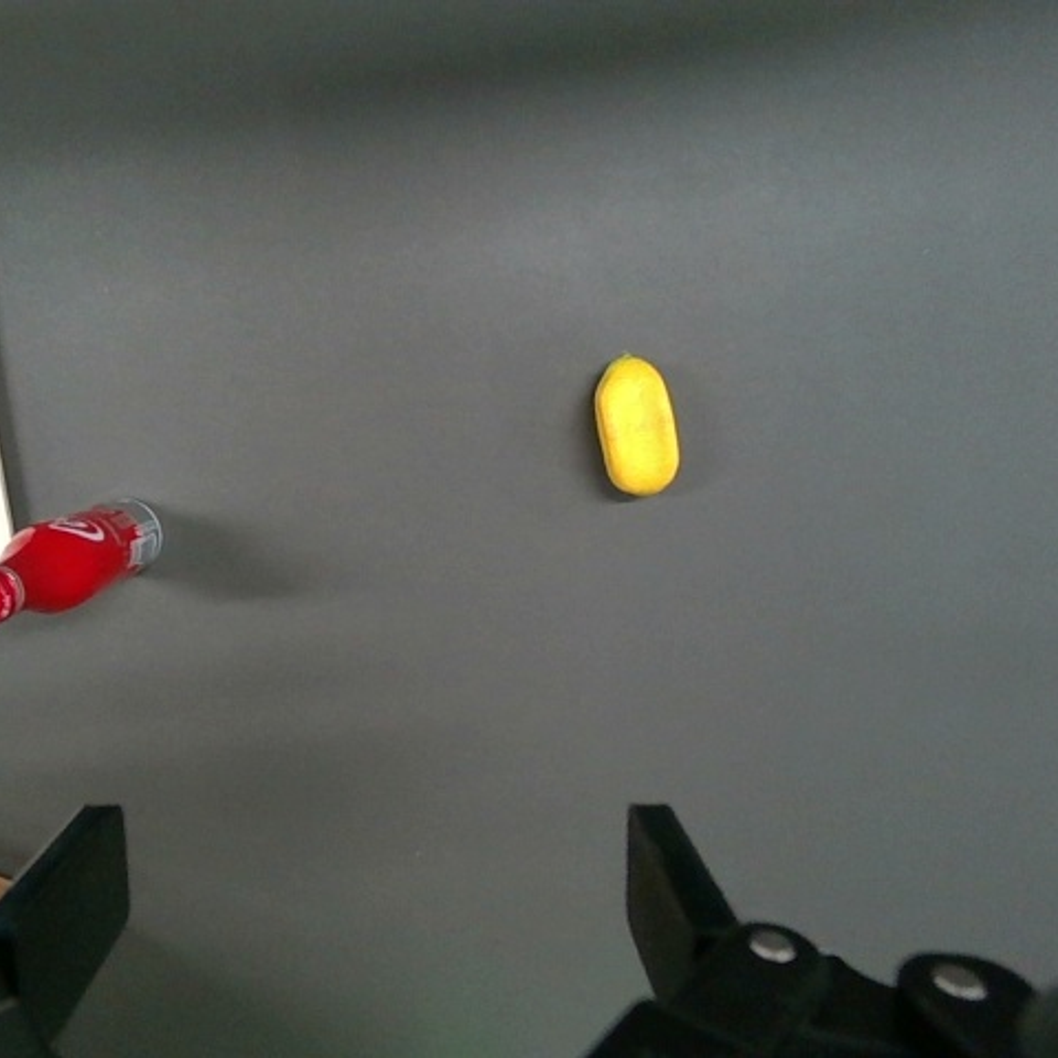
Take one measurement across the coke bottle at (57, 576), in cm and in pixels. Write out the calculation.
Real span ≈ 4.9 cm
Endpoints: (43, 524), (67, 609)
Span in pixels = √((67 - 43)² + (609 - 524)²) = 88 px
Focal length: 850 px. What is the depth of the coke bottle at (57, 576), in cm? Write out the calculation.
Distance from the camera = focal length · real span / span in pixels = 850 · 4.9 / 88 = 47.3 cm
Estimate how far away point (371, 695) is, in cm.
58.9
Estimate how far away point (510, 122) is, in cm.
53.0
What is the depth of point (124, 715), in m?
0.594
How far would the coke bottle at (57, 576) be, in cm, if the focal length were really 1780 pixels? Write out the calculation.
Distance from the camera = focal length · real span / span in pixels = 1780 · 4.9 / 88 = 99.1 cm
